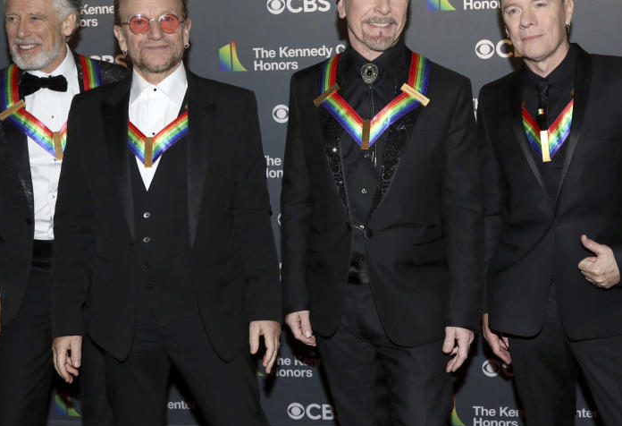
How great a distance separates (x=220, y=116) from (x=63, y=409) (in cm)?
246

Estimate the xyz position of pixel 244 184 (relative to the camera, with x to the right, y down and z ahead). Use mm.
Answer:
(-221, -94, 2676)

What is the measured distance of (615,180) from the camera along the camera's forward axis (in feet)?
8.52

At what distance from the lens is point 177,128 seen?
259 centimetres

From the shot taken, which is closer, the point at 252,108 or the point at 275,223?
the point at 252,108

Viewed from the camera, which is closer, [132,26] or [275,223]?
[132,26]

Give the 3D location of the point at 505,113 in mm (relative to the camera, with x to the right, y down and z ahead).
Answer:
(664, -340, 2727)

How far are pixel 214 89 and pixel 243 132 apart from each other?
0.18 meters

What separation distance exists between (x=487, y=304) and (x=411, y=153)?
2.03 ft

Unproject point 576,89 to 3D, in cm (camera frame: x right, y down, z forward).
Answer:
(86, -40, 259)

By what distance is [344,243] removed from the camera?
2.64 metres

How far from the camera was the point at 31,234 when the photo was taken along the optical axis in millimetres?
2798

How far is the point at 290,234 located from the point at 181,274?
42 centimetres

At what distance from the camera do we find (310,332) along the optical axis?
276cm

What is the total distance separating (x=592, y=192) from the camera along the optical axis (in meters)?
2.57

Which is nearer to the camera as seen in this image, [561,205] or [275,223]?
[561,205]

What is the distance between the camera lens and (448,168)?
8.59 ft

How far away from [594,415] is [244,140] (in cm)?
237

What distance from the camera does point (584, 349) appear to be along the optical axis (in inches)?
103

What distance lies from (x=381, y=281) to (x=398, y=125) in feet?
1.67

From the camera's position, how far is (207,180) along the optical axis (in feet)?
8.45
